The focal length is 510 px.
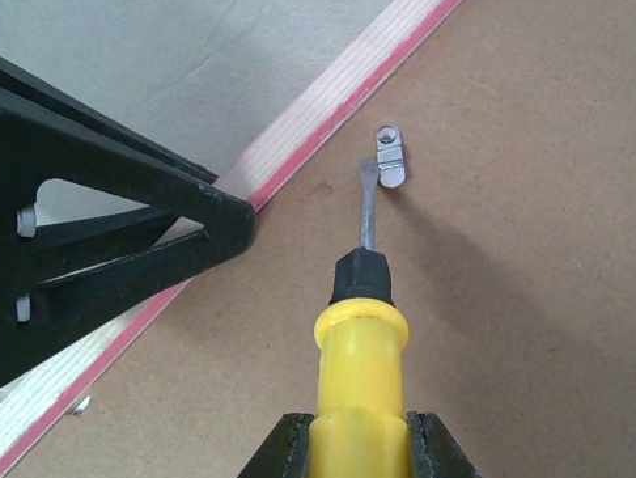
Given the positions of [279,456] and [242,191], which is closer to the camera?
[279,456]

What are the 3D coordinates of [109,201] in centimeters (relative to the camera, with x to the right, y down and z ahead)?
(-7.8, -1.4, 19.9)

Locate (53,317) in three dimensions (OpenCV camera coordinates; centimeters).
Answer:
(-6.3, 1.9, 12.6)

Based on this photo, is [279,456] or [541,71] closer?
[279,456]

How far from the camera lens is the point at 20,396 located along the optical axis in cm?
16.8

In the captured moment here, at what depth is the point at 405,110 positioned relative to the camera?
0.162 m

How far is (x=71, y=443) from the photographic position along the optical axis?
0.164m

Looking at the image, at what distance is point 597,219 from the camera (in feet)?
0.438

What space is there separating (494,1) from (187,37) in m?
0.119

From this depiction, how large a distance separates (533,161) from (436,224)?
0.033 metres

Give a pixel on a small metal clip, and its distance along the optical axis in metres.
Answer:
[390,160], 0.156 metres

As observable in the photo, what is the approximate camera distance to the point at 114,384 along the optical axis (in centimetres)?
16.5

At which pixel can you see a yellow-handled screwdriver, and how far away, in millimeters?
(359, 346), 92 millimeters

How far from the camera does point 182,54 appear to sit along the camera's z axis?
21.0cm

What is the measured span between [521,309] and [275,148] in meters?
0.088

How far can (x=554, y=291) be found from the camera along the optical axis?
0.432ft

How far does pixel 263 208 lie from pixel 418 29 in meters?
0.076

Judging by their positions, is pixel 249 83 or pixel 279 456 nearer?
pixel 279 456

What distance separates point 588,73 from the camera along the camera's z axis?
147mm
